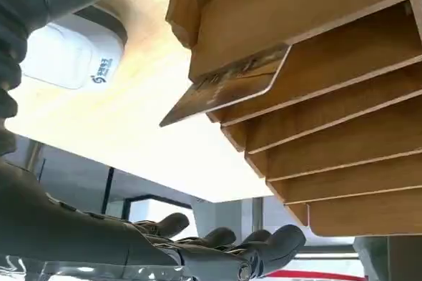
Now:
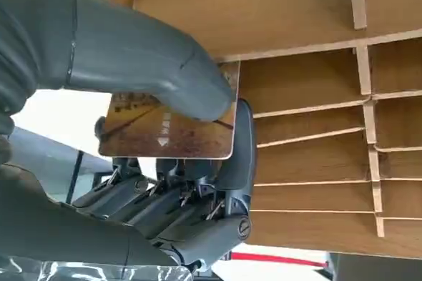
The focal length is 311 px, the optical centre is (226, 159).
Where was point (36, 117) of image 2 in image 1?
[70, 136]
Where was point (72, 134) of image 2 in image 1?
[105, 151]
